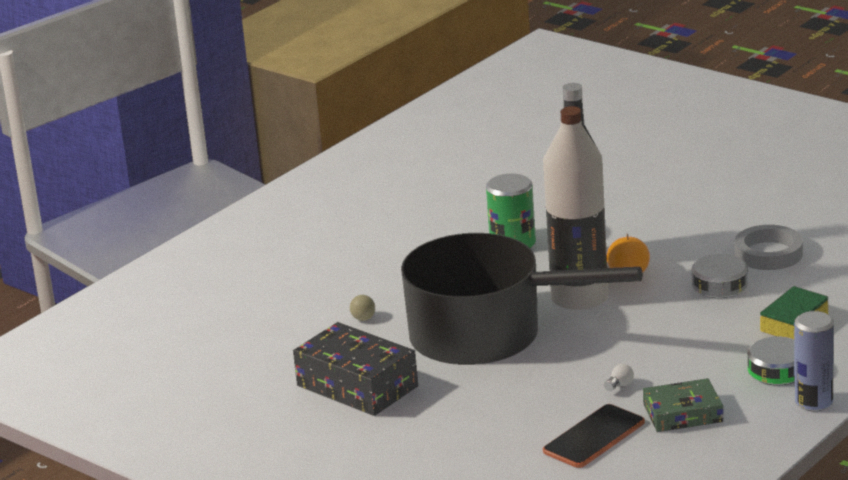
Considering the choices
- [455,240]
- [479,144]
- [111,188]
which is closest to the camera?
[455,240]

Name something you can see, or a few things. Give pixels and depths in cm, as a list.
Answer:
- box (356, 368): 334.3 cm

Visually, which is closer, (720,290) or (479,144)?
(720,290)

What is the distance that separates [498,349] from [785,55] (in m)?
2.705

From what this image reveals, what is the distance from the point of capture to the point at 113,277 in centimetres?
377.1

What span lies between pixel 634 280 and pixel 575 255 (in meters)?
0.174

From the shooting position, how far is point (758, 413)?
3277 mm

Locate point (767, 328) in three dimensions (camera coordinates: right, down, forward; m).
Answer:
(0.503, 0.130, 3.459)

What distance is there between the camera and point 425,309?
3431 millimetres

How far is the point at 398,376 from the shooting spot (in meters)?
3.363

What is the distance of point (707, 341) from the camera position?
3.458 meters

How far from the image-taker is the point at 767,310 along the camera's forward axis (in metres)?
3.459

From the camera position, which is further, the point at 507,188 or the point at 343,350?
the point at 507,188

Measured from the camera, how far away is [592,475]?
10.405 ft

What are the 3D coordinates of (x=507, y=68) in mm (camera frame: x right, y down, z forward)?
(155, -319, 4383)

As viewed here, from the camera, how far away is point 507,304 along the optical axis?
11.212 ft

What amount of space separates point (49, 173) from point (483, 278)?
1.573 metres

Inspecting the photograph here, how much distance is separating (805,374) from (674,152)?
0.850 meters
